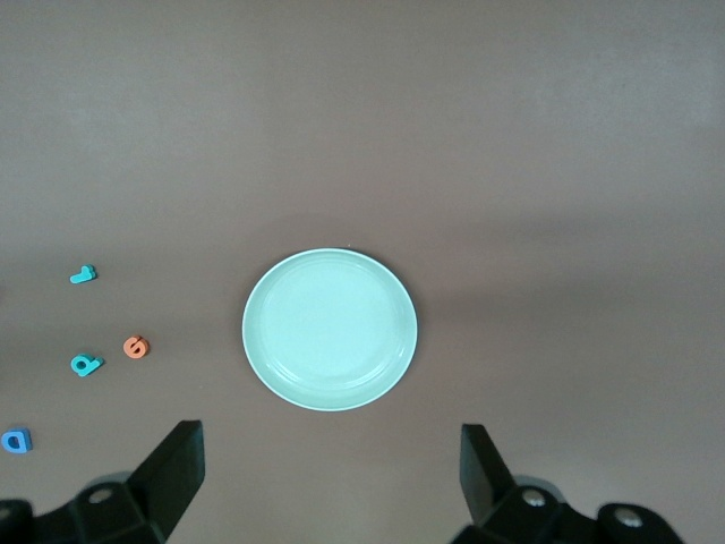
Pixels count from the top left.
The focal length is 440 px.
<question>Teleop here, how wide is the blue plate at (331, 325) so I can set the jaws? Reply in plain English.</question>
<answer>19.5 cm, roughly.</answer>
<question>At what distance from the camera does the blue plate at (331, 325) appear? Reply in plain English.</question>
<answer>Maybe 50.8 cm.</answer>
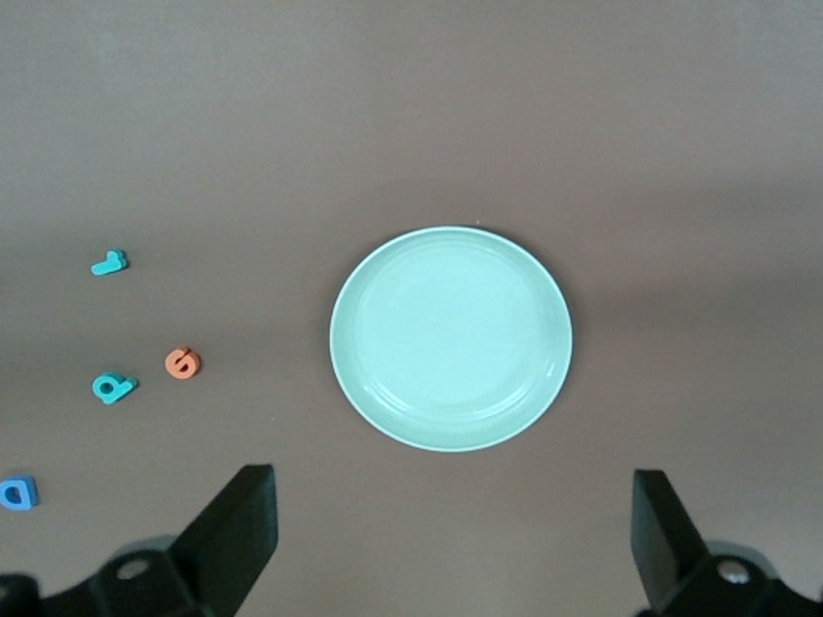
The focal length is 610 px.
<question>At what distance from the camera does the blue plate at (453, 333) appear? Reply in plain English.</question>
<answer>Maybe 50.8 cm.</answer>
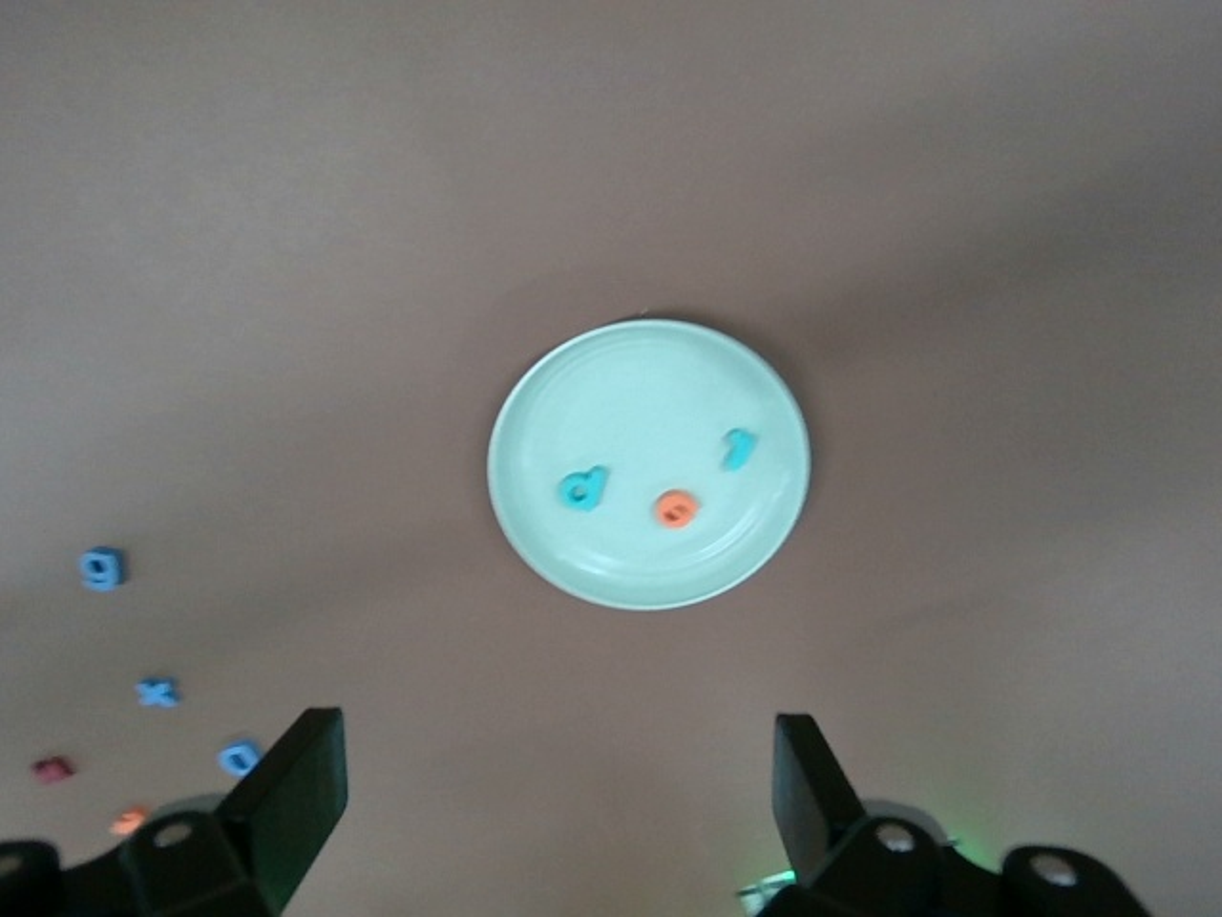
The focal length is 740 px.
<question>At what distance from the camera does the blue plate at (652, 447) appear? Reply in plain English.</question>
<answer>Maybe 46.9 cm.</answer>
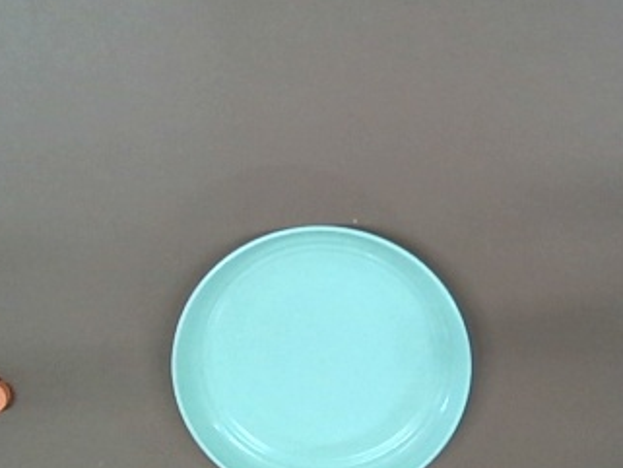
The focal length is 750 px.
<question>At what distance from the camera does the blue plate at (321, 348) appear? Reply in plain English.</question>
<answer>Maybe 50.7 cm.</answer>
